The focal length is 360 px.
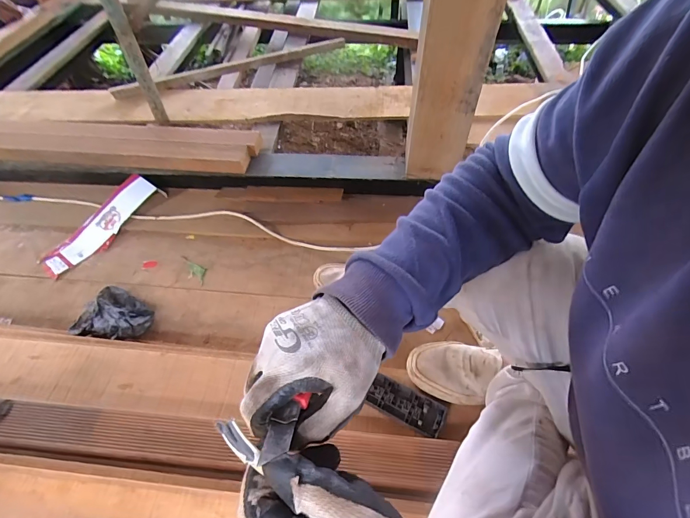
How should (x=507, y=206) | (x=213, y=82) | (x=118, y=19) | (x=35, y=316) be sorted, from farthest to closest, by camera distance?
(x=213, y=82)
(x=118, y=19)
(x=35, y=316)
(x=507, y=206)

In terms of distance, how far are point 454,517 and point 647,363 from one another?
0.231m

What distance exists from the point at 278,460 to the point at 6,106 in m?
1.713

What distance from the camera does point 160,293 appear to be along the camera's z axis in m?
0.917

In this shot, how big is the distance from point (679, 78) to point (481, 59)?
63.7 centimetres

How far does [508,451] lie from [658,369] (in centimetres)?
23.4

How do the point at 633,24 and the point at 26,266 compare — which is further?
the point at 26,266

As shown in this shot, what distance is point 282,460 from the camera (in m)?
0.216

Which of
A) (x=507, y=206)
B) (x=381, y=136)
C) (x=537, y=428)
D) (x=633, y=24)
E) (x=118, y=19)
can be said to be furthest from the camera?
(x=381, y=136)

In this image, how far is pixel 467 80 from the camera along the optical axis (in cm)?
76.6

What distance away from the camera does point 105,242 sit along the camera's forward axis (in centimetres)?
101.7

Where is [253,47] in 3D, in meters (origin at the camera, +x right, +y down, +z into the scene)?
(-0.463, -1.062, 1.819)

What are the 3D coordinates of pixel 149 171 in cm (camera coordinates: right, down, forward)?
(-57.6, -25.8, 106.2)

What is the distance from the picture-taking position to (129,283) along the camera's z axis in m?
0.940

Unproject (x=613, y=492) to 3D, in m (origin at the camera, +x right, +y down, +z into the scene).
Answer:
(0.189, 0.165, 0.255)

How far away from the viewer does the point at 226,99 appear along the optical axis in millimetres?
1269

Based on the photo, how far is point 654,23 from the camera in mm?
202

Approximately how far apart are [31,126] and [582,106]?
1521mm

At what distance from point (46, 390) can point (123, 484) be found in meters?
0.362

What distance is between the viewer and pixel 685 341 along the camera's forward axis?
202 millimetres

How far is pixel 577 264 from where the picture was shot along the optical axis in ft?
1.320

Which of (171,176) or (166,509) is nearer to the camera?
(166,509)
